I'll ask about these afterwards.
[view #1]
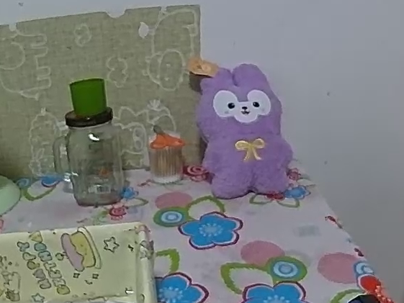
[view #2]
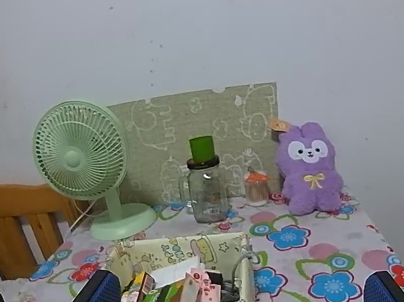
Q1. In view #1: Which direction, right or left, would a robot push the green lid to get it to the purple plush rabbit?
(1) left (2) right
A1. (2)

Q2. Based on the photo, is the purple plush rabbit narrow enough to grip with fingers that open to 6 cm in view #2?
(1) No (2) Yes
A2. (1)

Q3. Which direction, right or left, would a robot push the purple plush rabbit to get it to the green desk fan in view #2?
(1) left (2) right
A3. (1)

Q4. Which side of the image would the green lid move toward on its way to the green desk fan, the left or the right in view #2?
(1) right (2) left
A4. (2)

